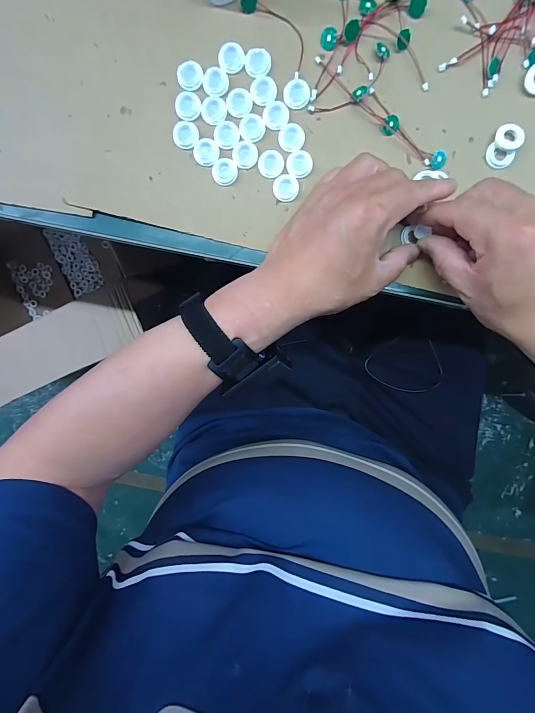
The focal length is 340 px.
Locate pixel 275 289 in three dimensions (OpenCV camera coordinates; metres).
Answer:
(0.006, -0.053, 0.266)

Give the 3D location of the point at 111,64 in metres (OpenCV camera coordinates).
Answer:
(-0.138, -0.260, 0.301)

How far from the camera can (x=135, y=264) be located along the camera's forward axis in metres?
0.785

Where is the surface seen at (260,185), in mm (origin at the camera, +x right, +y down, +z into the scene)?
(-6, -156, 310)

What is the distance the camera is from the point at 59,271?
3.425ft

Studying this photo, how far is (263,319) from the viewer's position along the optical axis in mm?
266

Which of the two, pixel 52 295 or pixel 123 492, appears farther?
pixel 52 295

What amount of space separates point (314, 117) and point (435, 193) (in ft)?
0.425

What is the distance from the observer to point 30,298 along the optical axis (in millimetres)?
1045

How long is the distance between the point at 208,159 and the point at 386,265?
185mm

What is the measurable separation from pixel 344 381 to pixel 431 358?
12.2 cm

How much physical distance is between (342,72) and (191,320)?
252 millimetres

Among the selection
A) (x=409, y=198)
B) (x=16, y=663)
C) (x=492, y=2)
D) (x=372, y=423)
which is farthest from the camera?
(x=372, y=423)

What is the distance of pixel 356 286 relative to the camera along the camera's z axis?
0.268m

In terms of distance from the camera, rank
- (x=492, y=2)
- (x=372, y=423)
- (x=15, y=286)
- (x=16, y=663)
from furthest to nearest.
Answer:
(x=15, y=286)
(x=372, y=423)
(x=492, y=2)
(x=16, y=663)

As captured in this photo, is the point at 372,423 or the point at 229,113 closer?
the point at 229,113

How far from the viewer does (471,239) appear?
0.240 m

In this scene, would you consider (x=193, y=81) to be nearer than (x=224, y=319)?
No

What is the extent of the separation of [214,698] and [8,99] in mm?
477

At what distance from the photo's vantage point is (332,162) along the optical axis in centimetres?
30.5

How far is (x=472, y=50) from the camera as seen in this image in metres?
0.287

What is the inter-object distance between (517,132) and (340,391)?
1.054 ft

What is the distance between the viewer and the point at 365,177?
0.866 feet
